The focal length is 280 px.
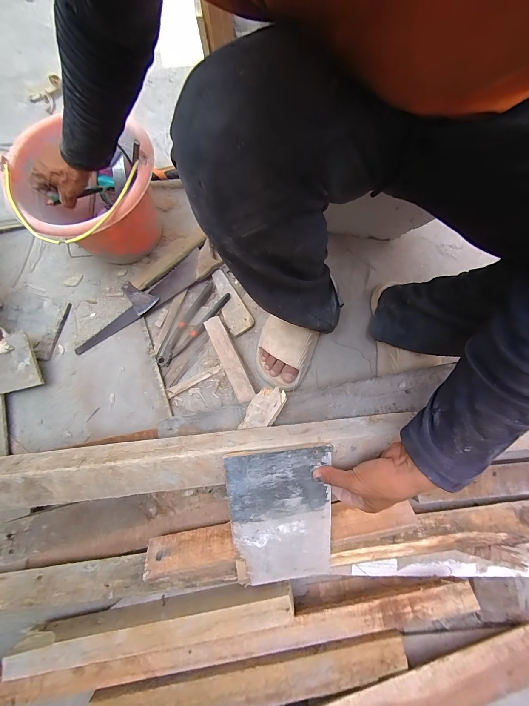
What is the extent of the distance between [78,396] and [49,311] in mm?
221

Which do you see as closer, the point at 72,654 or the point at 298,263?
the point at 298,263

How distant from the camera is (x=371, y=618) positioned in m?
0.444

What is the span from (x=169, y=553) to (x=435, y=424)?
449mm

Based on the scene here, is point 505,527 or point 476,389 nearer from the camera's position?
point 476,389

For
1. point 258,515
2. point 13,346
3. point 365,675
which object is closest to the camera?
point 258,515

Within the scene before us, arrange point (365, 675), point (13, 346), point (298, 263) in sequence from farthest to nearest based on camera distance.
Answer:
point (13, 346) > point (365, 675) > point (298, 263)

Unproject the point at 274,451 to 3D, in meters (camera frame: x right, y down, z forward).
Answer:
(0.014, 0.134, 0.380)

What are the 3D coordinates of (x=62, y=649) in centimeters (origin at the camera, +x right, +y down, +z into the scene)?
(-33.1, 48.5, 45.4)

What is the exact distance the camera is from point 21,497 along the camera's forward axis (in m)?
0.385

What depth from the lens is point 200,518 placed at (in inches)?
19.96

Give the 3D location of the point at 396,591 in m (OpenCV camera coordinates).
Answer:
(0.222, 0.399, 0.465)

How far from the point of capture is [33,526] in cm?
43.9

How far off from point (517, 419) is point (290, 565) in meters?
0.398

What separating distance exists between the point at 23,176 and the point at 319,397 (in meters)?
0.685

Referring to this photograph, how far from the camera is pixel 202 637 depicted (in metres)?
0.445

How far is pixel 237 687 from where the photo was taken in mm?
455

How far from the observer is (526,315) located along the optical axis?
8.95 inches

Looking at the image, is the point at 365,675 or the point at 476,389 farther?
the point at 365,675

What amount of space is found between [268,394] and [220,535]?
0.845 feet

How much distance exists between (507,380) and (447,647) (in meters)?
0.555

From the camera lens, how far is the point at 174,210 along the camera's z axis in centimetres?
73.6

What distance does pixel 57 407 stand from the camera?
2.074ft
